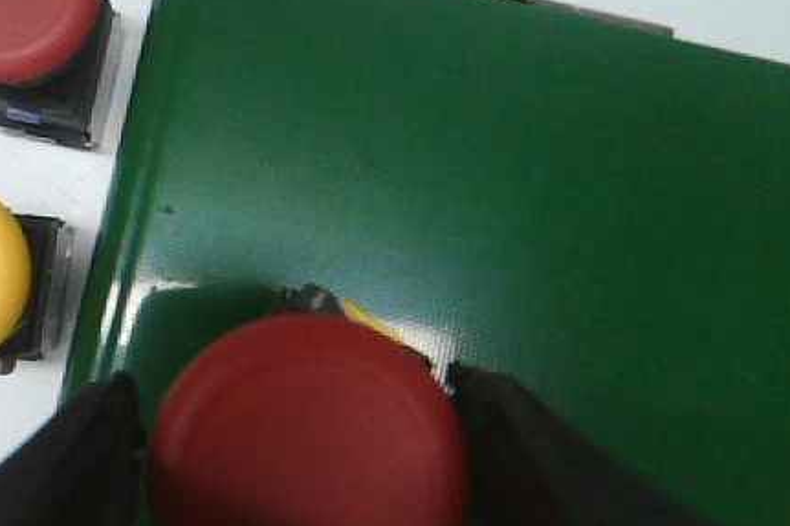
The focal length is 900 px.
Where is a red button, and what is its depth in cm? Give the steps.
Position in the image: (308, 479)
Edge pixels: (149, 478), (466, 478)
Apparent span = 466 − 149 = 317 px
Physical span ≈ 3.9 cm
Depth = focal length × physical span ÷ apparent span = 900 × 3.9 ÷ 317 = 11.1 cm
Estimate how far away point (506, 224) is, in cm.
18.8
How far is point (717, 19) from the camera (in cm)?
27.0
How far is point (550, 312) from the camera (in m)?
0.187
